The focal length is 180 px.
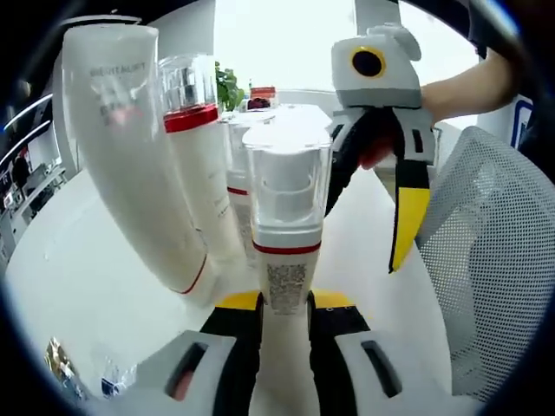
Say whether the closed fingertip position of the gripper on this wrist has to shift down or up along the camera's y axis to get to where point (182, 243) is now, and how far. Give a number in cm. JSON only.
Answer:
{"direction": "up", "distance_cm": 2.9}

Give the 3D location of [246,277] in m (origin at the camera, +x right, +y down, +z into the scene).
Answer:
(-0.030, 0.060, 0.148)

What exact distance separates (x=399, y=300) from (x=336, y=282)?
62mm

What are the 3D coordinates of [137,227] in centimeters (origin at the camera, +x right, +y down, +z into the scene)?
(-6.6, 0.9, 6.4)

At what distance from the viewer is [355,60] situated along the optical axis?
0.318 feet

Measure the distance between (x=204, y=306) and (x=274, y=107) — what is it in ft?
4.496

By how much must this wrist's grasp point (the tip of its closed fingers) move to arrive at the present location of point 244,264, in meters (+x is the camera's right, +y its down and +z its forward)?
(-0.031, 0.002, 0.034)

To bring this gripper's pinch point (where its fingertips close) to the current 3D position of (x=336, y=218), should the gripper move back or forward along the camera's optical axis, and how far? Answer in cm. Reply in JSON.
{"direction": "forward", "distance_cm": 8.6}

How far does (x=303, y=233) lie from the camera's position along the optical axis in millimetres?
62

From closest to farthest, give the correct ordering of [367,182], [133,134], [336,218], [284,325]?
[133,134]
[284,325]
[336,218]
[367,182]

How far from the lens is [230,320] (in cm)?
7.3

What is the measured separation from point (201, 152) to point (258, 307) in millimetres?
94

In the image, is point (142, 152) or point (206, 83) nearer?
point (142, 152)

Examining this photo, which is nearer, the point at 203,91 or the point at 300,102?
the point at 203,91

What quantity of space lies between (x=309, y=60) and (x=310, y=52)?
0.117 m

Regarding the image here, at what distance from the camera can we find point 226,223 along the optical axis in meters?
0.139

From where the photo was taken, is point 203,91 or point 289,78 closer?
point 203,91

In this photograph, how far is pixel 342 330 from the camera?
0.199 ft

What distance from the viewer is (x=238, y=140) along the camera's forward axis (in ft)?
0.290

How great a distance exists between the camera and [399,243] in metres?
0.081

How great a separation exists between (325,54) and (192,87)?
96.34 inches

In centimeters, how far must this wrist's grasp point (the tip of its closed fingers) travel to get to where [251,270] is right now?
3.8

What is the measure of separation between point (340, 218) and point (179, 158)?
0.179m

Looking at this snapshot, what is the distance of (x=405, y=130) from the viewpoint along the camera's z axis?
107 millimetres

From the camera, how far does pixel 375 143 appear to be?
14.5cm

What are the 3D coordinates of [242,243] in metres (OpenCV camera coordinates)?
(-0.029, 0.027, 0.133)

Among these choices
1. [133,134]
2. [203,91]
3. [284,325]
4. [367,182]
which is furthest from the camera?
[367,182]
